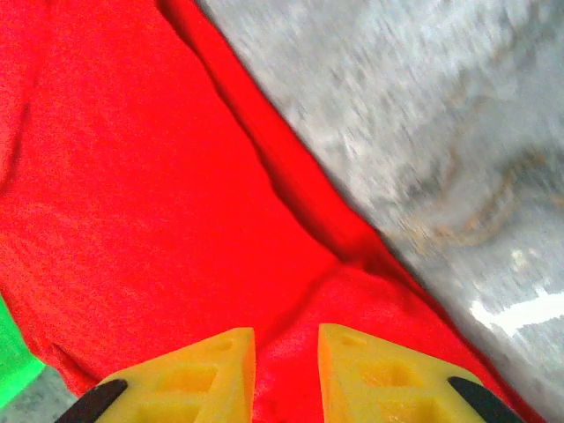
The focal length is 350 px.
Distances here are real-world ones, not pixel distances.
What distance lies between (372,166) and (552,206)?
5.2 cm

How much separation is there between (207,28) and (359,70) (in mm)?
64

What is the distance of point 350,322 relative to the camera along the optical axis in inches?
5.86

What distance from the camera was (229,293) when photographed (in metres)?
0.191

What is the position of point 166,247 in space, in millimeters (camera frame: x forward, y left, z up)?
(209, 71, -21)

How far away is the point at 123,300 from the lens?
277 millimetres

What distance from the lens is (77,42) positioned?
18.0cm

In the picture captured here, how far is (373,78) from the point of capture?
10.6 cm

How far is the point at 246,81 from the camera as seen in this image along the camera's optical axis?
129mm

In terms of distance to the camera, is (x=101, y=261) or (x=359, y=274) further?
(x=101, y=261)

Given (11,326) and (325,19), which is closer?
(325,19)

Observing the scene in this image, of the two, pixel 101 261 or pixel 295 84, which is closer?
pixel 295 84

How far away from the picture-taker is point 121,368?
348 millimetres

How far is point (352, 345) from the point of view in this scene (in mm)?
78

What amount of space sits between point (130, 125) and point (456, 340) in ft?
0.597

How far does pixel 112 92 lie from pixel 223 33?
3.34 inches

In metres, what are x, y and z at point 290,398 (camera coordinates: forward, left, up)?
(0.192, -0.004, -0.105)

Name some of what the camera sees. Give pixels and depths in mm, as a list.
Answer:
- red cloth [133,195]: 209 mm
